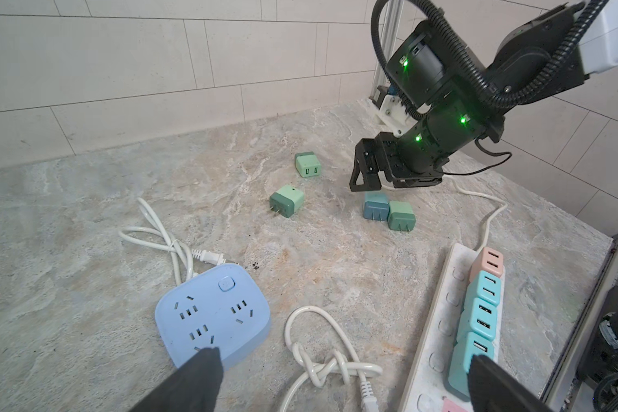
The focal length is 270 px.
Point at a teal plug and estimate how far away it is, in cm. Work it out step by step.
Location: (287, 200)
Edge pixels: (273, 193), (300, 208)
Size in the image = √((300 - 273)² + (208 - 193)²) = 31 px
Actual size ≈ 4.8 cm
Distance = focal length × actual size / size in the image = 270 × 4.8 / 31 = 41.8 cm
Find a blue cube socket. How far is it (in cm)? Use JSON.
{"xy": [479, 316], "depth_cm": 27.8}
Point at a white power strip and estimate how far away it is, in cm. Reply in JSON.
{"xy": [425, 392], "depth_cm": 26.3}
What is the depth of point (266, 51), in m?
0.644
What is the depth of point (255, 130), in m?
0.639
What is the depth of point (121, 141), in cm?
55.3
